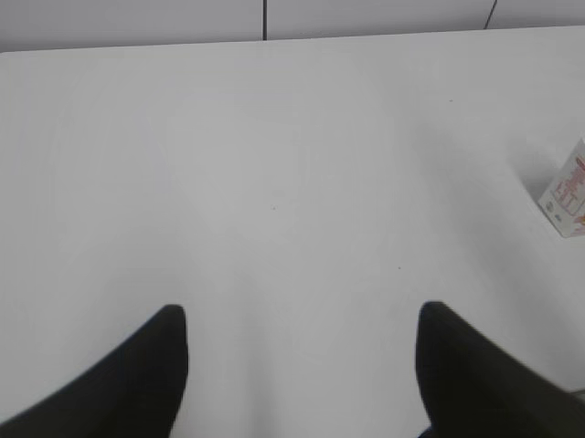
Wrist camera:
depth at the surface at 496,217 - 47.3 cm
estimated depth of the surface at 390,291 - 41.0 cm
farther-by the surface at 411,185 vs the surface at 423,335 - 38.7 cm
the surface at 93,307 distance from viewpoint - 39.0 cm
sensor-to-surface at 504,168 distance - 52.4 cm
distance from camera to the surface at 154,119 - 56.1 cm
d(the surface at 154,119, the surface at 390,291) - 35.3 cm
